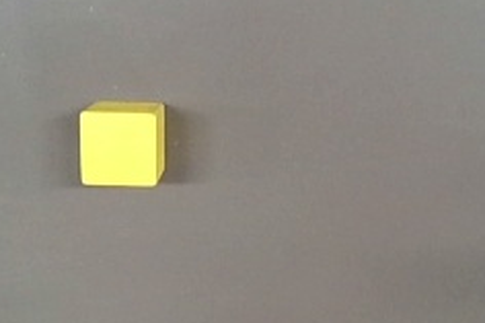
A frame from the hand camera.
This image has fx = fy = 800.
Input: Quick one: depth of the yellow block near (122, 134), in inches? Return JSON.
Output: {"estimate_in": 20.2}
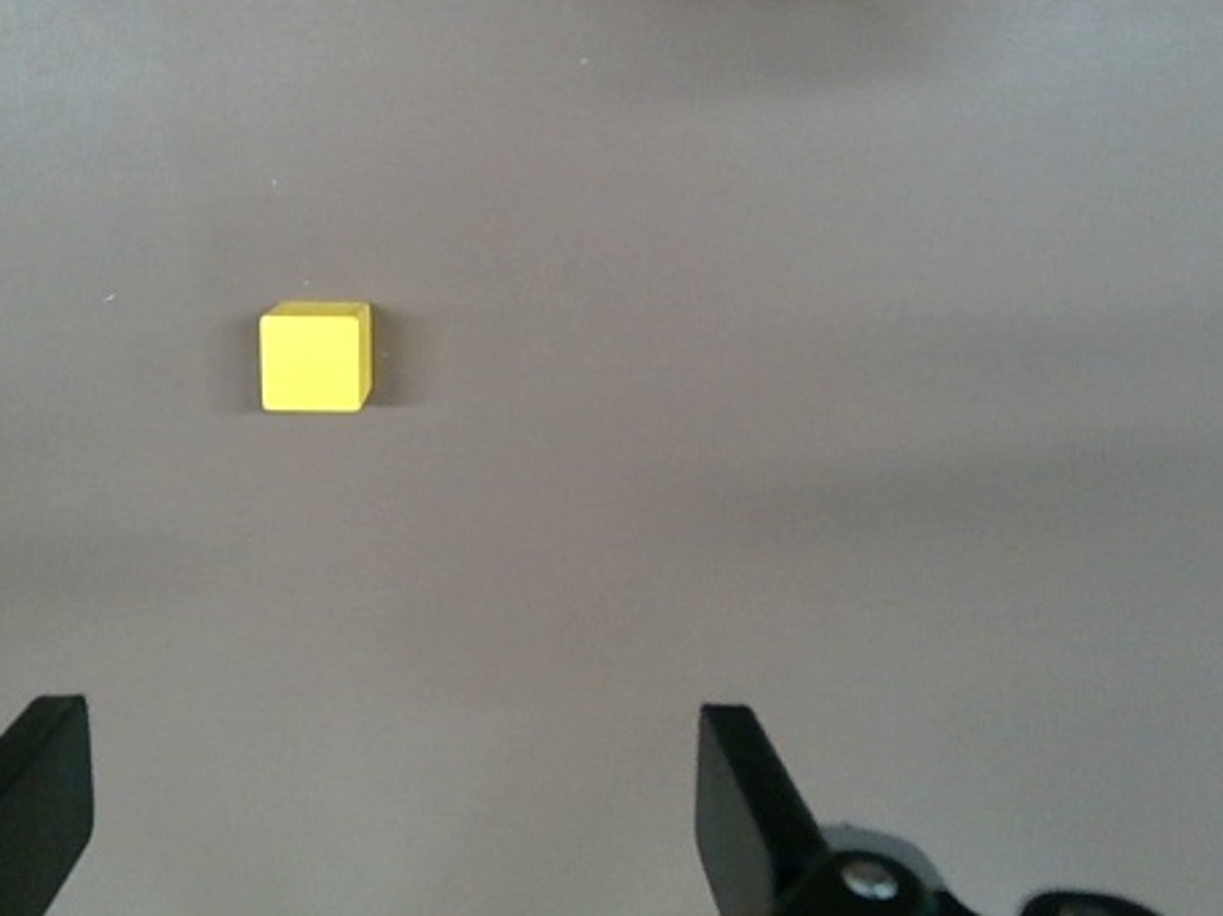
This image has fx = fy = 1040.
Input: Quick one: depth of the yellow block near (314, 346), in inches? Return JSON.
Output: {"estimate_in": 20.3}
